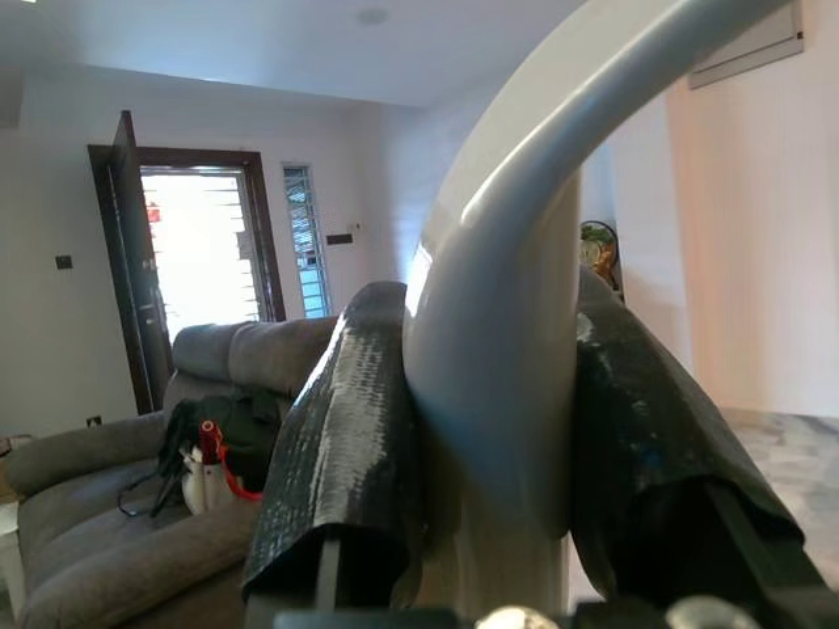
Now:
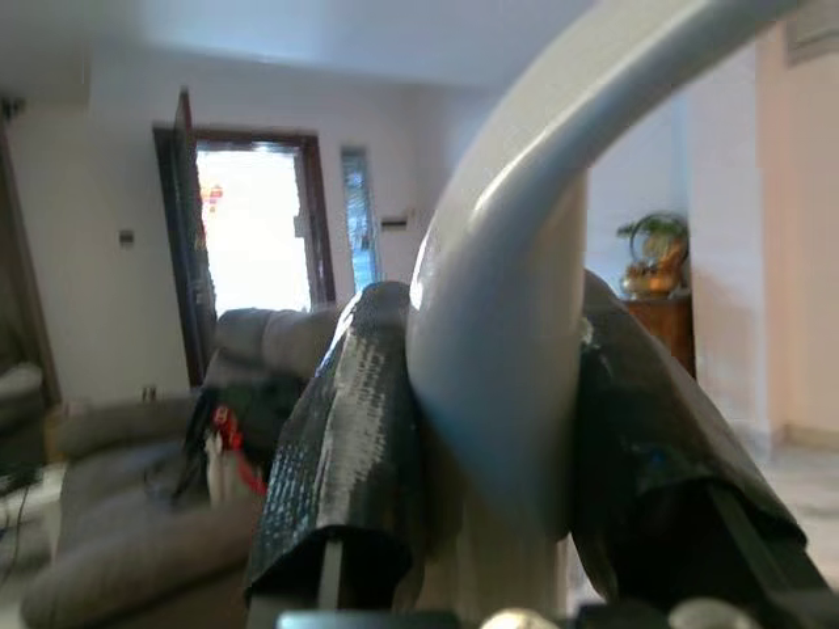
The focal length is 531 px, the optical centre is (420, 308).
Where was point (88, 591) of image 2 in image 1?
[90, 603]
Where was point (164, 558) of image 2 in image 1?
[163, 565]
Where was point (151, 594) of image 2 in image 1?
[152, 600]
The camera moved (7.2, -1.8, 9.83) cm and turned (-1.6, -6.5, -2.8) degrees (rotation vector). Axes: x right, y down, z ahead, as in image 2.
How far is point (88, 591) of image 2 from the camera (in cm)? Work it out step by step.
Match in image 1: (90, 603)
Lens distortion: small
Without the rotation = (90, 603) rotated by (1.6, 6.5, 2.8) degrees = (160, 553)
Parallax in x = 160 - 88 = 72 px
Pixels from centre = 160 - 420 = -260 px
Depth = (focal length * move right - pixels from centre * move ahead) / parallax = (531 * 7.2 - (-260) * 9.83) / 72 = (3823.2 - (-2555.8)) / 72 = 6379 / 72 = 88.6 cm
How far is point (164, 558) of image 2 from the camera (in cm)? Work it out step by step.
Match in image 1: (163, 565)
Lens distortion: small
Without the rotation = (163, 565) rotated by (1.6, 6.5, 2.8) degrees = (225, 525)
Parallax in x = 225 - 164 = 61 px
Pixels from centre = 225 - 420 = -195 px
Depth = (focal length * move right - pixels from centre * move ahead) / parallax = (531 * 7.2 - (-195) * 9.83) / 61 = (3823.2 - (-1916.85)) / 61 = 5740.05 / 61 = 94.1 cm
